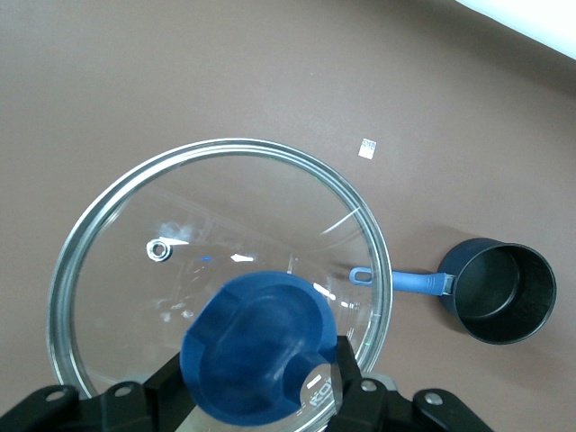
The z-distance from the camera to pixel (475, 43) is 58.6 cm.
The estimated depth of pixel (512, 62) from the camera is 59.1 cm.
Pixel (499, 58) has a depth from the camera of 59.0 cm.
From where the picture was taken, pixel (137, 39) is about 57.2 cm away.
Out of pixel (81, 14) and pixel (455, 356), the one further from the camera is pixel (455, 356).
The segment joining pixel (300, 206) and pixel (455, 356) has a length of 43.6 cm.
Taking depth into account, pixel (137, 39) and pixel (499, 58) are 61.0 cm apart.
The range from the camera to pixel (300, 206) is 49.4 cm.
